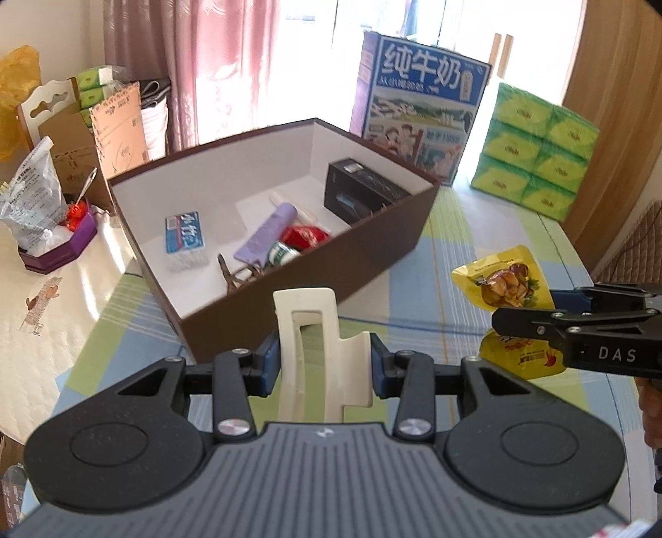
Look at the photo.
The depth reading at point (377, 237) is 32.0 centimeters.
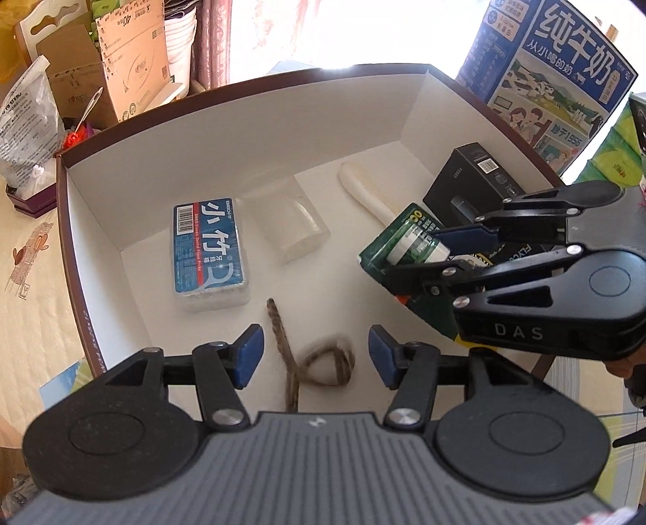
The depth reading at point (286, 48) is 112.3 centimeters.
